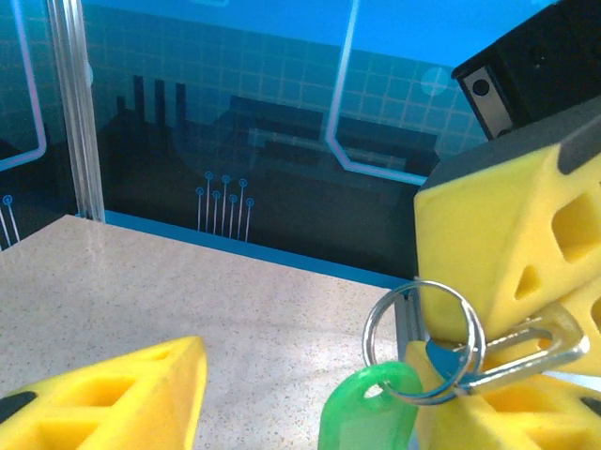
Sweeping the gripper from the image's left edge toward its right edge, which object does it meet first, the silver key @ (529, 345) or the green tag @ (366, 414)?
the green tag
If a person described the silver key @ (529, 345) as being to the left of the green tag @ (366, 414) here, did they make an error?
yes
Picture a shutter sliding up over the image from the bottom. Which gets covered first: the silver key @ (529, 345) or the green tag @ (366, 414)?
the green tag
